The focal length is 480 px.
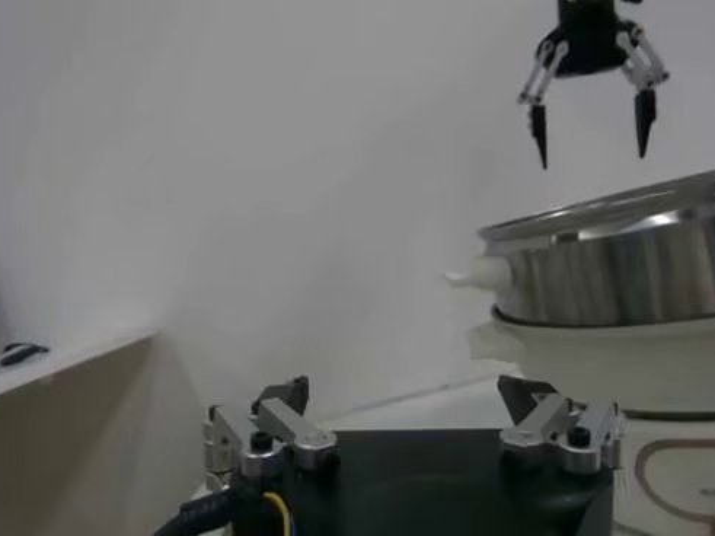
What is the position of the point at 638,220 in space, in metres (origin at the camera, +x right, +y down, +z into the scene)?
(0.162, -0.027, 0.266)

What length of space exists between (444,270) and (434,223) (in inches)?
2.78

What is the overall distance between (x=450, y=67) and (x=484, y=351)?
46.8 cm

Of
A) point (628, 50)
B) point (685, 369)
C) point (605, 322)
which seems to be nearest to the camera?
point (685, 369)

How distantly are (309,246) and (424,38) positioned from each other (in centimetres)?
34.5

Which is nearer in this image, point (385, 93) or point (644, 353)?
point (644, 353)

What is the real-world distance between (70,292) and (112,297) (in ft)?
0.229

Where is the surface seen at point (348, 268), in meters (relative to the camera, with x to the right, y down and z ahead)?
(-0.012, 0.001, 0.721)

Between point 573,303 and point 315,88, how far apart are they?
0.537 metres

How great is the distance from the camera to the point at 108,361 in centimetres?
77.2

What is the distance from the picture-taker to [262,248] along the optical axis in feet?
2.405

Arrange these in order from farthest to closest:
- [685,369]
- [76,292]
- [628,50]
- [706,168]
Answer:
[76,292] → [706,168] → [628,50] → [685,369]

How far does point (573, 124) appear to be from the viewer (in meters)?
0.674

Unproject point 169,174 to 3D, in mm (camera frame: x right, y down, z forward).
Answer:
(-284, -142, 741)

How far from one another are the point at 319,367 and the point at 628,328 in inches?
20.81

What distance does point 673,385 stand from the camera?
26.3 centimetres

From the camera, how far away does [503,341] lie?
368mm

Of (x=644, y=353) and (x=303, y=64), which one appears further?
(x=303, y=64)

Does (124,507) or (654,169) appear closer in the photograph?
(654,169)

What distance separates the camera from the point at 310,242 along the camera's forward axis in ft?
2.378

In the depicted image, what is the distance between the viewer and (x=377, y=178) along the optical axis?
0.708m

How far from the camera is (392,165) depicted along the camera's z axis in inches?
27.73

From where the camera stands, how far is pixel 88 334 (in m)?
0.771
